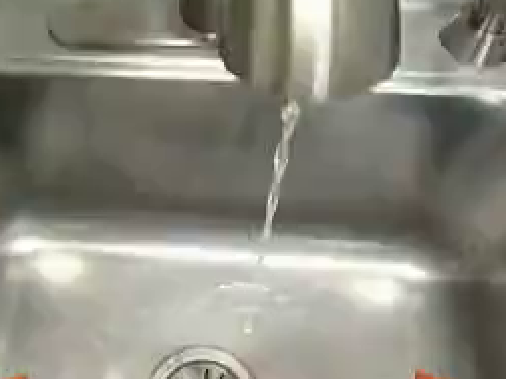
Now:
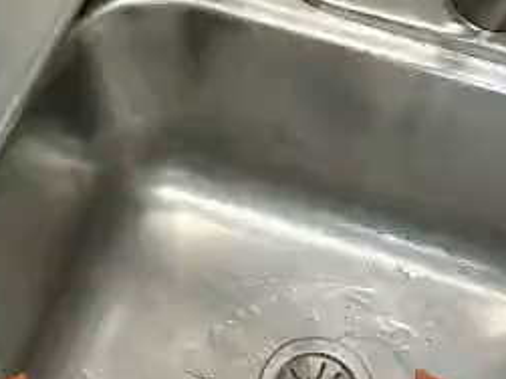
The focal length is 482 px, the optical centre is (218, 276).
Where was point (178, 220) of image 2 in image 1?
[43, 267]
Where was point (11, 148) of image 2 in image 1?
out of view
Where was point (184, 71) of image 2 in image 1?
out of view
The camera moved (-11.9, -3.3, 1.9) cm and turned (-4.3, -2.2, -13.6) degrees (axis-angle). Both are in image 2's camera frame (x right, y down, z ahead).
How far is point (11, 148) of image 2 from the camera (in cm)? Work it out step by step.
In image 1: out of view, so can't triangulate
Depth by eye ≈ 29.6 cm
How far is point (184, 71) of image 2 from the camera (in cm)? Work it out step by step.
In image 1: out of view, so can't triangulate
Depth by eye ≈ 38.5 cm
